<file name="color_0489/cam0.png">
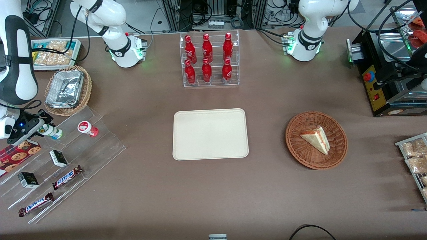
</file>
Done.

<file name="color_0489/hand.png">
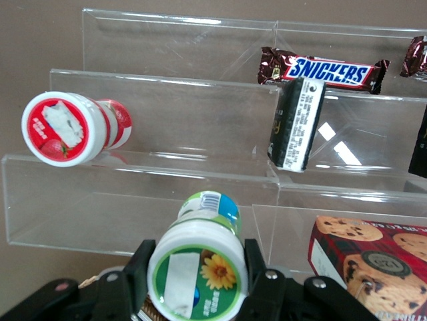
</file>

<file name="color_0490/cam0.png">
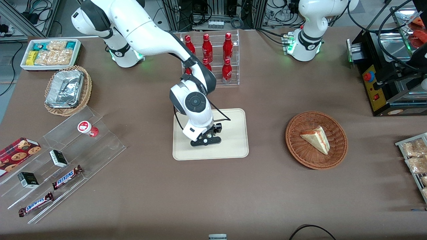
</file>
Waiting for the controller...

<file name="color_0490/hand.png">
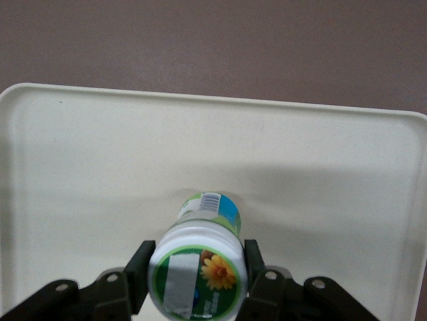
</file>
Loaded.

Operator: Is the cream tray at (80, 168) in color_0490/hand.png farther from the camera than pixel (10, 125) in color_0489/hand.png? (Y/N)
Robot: N
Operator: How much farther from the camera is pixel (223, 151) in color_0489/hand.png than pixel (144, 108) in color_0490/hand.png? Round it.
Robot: 5 cm
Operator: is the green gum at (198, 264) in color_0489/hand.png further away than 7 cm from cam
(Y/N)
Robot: Y
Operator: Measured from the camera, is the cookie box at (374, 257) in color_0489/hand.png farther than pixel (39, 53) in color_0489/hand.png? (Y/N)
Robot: N
